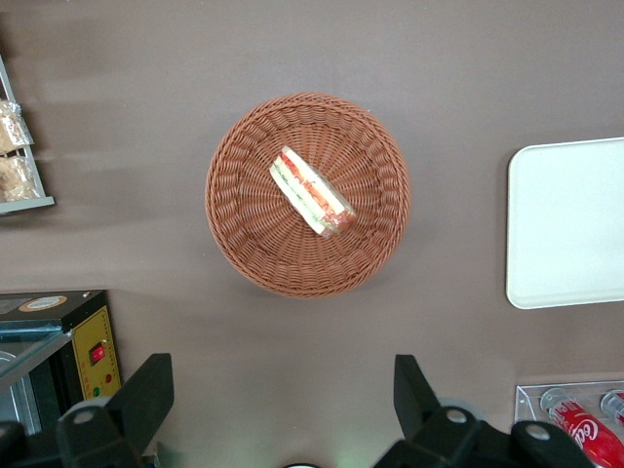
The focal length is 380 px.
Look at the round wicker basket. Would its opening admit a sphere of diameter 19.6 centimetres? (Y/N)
Y
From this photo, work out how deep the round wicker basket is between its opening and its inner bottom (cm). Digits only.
4.6
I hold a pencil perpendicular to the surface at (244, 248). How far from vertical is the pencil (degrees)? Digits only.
56
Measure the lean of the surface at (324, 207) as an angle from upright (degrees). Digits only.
56
